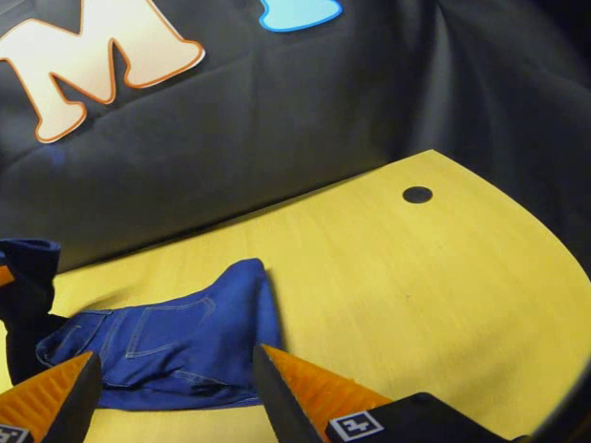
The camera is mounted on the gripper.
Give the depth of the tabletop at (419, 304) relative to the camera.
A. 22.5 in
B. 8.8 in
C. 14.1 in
C.
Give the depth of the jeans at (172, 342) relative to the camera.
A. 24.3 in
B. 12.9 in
B.
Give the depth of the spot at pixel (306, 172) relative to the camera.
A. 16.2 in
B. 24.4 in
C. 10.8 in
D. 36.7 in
B.
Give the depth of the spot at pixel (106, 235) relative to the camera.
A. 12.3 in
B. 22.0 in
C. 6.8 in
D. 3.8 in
B.
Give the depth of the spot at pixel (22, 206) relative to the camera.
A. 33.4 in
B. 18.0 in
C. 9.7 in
B.
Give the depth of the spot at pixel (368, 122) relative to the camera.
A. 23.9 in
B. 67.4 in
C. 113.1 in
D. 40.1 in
A.
